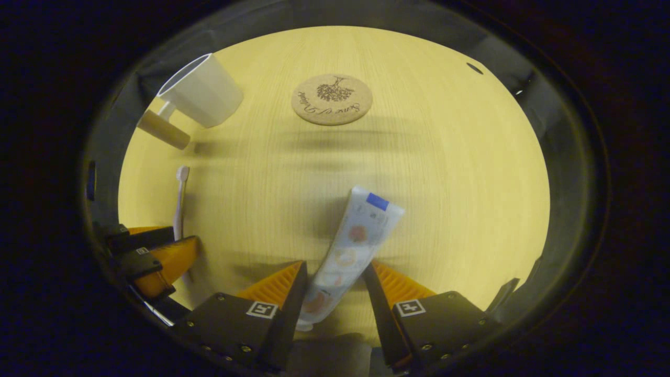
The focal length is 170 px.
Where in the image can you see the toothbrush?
(181, 198)

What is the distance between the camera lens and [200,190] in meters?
0.157

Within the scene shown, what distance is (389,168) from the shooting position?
15.7 cm

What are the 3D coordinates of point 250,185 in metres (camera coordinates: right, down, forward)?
(-0.087, -0.009, 0.156)

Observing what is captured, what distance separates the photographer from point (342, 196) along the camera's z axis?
0.154 m

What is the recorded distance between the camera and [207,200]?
15.5 centimetres

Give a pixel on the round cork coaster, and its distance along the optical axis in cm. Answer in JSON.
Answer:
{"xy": [332, 99], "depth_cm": 16.7}

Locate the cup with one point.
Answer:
(201, 96)

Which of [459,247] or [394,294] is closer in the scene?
[394,294]

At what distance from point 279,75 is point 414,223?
0.917 feet

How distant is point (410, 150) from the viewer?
0.520 ft

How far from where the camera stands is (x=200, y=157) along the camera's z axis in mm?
162

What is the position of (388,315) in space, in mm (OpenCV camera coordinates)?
(29, 77, 66)

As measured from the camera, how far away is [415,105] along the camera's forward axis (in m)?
0.165

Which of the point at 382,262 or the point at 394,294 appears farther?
the point at 382,262

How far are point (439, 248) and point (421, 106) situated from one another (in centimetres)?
19.2

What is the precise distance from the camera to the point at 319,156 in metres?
0.159

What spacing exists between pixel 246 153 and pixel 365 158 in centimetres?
12.6

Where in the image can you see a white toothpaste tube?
(358, 241)

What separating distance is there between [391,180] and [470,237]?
12.8cm

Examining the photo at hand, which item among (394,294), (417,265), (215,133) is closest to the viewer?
(394,294)
